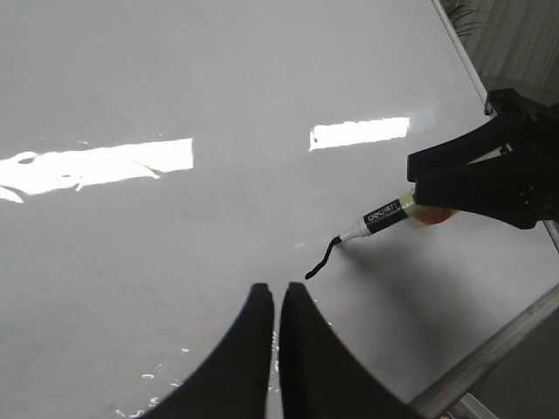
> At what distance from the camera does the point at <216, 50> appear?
13.3 in.
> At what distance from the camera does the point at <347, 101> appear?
15.5 in.
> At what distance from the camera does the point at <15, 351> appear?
8.5 in.
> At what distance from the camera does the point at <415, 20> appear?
20.4 in.
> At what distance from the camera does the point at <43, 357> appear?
8.6 in.
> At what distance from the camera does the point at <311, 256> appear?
12.6 in.
